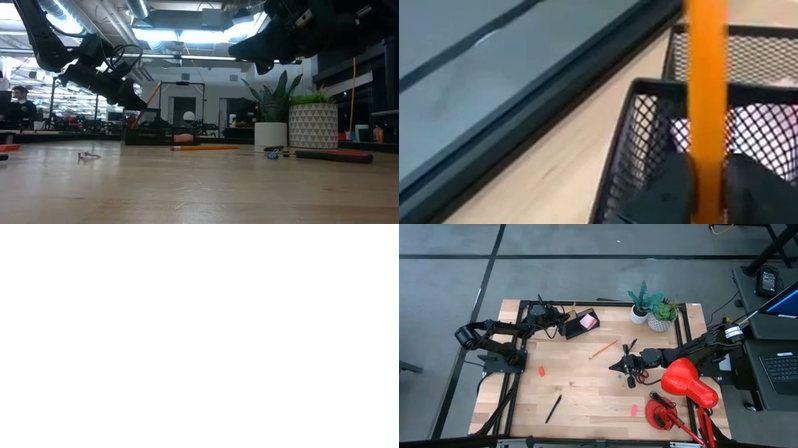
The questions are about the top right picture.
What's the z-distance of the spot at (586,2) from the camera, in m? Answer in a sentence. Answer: The distance between the camera and the spot at (586,2) comes out to 2.0 meters.
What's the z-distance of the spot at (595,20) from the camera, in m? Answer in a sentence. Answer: The distance between the camera and the spot at (595,20) comes out to 1.9 meters.
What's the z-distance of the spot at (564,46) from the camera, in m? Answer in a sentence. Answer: The distance between the camera and the spot at (564,46) comes out to 1.8 meters.
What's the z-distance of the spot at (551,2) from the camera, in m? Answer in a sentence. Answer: The distance between the camera and the spot at (551,2) comes out to 2.0 meters.
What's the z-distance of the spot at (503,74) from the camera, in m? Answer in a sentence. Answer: The distance between the camera and the spot at (503,74) comes out to 1.7 meters.
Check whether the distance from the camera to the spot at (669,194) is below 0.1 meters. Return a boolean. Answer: true
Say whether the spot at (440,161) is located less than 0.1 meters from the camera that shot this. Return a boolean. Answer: false
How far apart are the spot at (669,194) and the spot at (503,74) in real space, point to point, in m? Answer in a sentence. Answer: Measured point to point, the spot at (669,194) and the spot at (503,74) are 1.7 meters apart.
